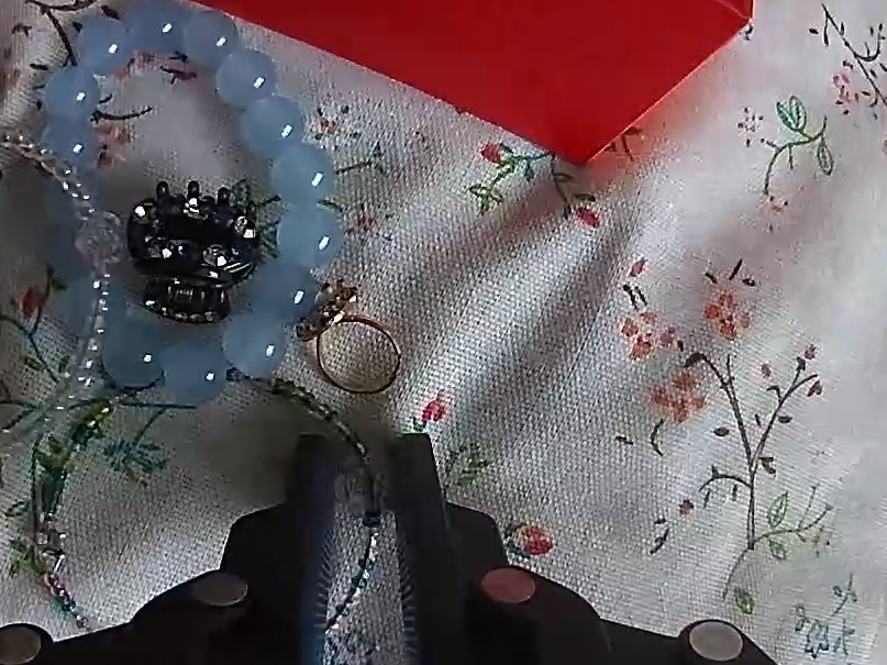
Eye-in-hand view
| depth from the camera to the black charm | 118 mm. |
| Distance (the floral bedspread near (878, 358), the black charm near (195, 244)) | 162 mm. |
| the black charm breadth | 24 mm. |
